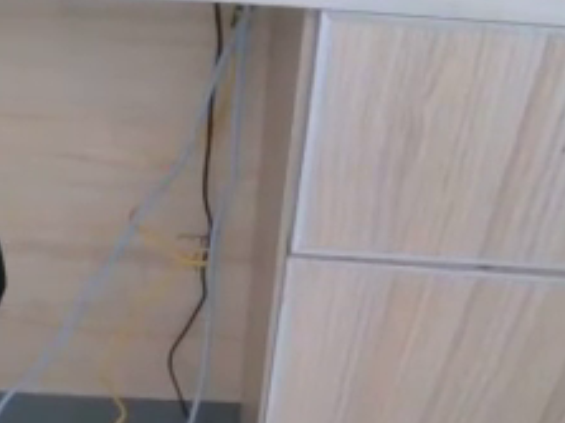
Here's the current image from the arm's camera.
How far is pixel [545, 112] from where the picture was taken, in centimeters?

Approximately 35.5 centimeters.

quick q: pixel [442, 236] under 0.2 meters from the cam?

No.

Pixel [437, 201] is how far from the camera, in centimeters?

38.7 centimeters, roughly.

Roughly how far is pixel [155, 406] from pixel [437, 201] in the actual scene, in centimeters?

Approximately 98.9 centimeters.

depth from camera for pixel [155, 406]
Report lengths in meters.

1.291 meters from the camera.

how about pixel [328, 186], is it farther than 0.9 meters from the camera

No.

